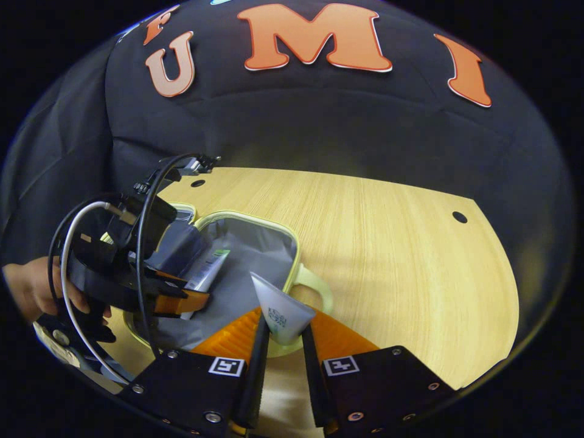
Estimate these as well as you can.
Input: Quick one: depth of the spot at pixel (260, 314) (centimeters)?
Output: 12.0cm.
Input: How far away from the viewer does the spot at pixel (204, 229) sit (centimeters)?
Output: 34.6cm.
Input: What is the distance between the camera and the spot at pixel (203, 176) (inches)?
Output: 27.1in.
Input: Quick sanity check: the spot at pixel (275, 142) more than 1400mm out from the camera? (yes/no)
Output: No.
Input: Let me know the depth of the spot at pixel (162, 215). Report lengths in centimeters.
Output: 15.7cm.
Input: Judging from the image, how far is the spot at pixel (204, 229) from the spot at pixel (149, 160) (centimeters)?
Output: 67.5cm.
